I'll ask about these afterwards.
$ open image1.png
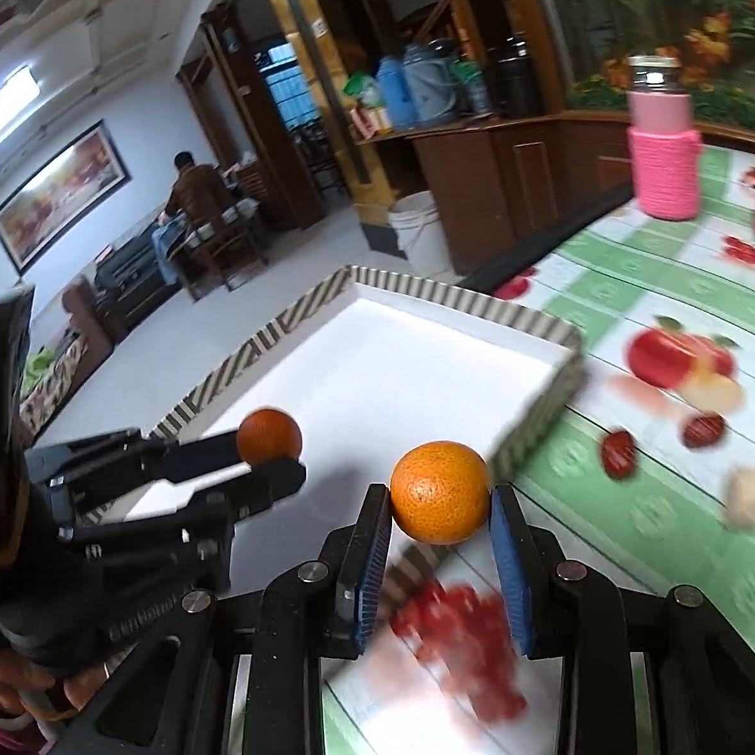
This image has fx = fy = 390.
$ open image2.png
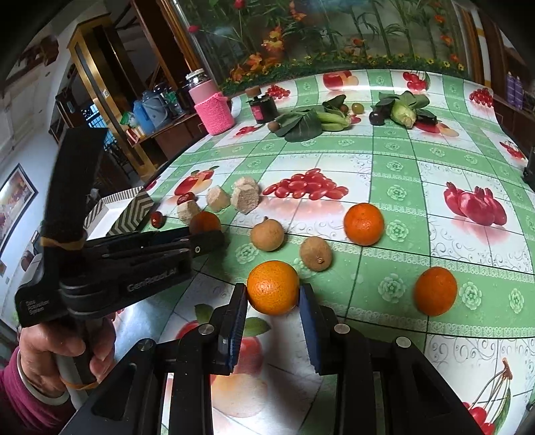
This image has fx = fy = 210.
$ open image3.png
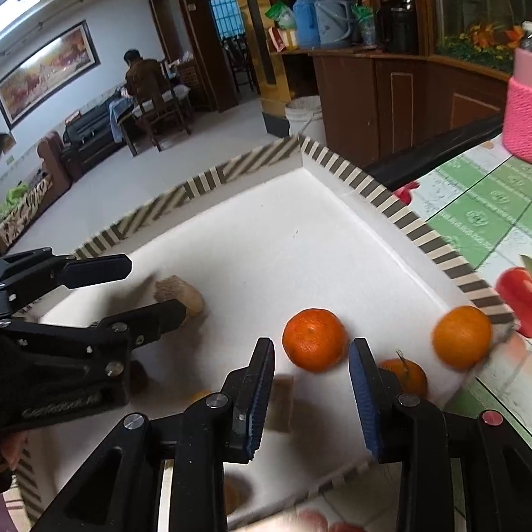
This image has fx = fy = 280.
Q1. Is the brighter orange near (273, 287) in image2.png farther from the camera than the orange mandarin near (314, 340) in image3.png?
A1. No

